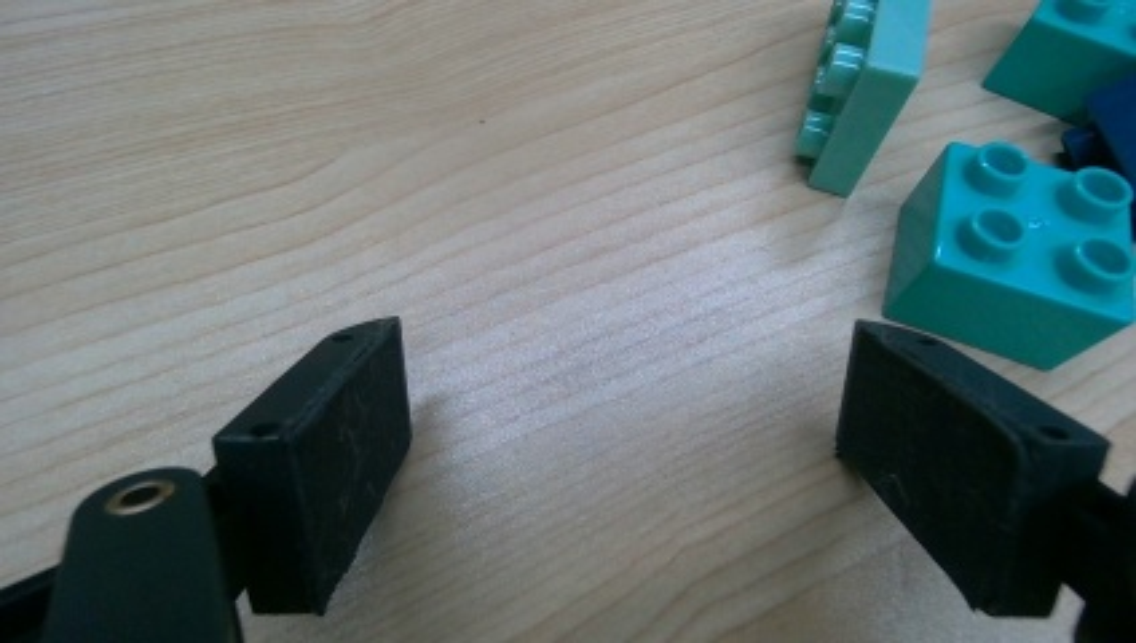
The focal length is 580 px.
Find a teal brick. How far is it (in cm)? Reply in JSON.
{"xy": [1024, 250], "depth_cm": 10.0}
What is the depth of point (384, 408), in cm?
8.0
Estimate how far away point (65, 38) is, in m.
0.15
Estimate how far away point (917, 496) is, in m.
0.07
